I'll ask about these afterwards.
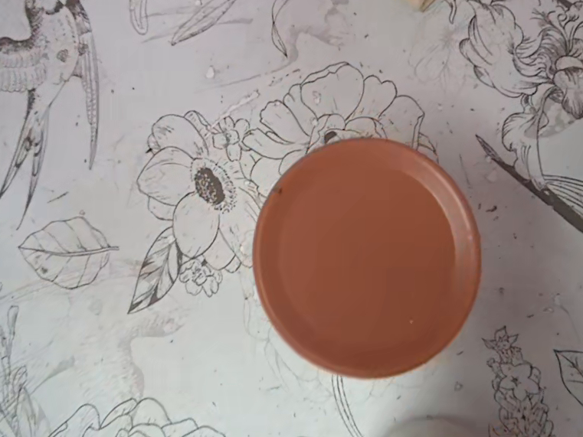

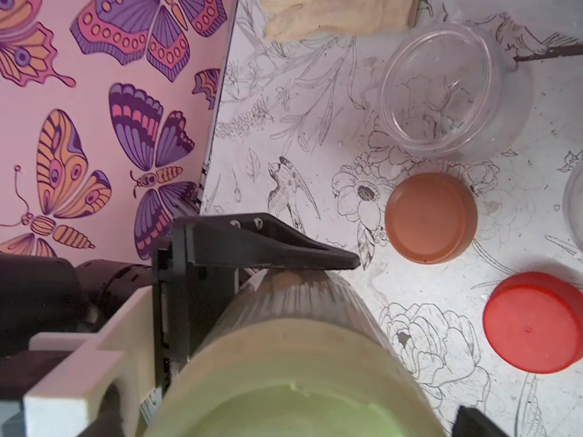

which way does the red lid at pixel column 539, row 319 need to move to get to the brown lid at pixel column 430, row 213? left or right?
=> Left
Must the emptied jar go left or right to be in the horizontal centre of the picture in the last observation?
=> Left
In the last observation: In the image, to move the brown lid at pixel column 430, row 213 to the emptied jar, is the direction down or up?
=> Up
